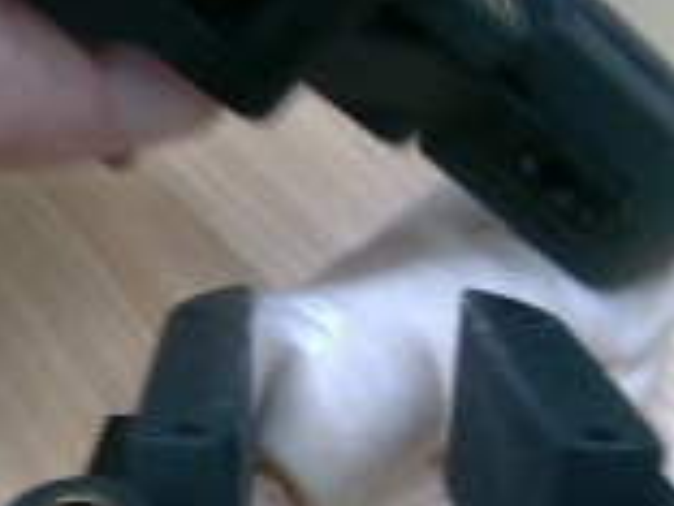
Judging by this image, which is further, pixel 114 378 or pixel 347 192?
pixel 347 192

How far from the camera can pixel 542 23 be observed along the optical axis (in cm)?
11.4

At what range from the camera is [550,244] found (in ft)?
0.41

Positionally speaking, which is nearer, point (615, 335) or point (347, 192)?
point (615, 335)

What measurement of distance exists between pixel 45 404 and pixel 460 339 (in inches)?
3.74

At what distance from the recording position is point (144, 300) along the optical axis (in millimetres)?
178

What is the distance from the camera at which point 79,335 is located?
0.571 feet

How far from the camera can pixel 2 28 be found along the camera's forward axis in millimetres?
99

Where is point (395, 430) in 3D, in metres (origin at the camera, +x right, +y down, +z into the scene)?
(0.006, 0.019, 0.099)

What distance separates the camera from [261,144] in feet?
0.67

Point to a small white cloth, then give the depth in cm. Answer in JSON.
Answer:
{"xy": [382, 404], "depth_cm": 9.8}

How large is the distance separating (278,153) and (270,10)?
0.11 metres

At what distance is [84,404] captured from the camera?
165 mm

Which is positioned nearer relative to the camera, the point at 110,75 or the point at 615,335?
the point at 110,75

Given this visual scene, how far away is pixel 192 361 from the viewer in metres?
0.09

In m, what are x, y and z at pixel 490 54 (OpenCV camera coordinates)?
(0.017, -0.022, 0.107)

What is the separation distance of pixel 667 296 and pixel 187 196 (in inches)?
3.92

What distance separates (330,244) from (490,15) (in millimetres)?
86
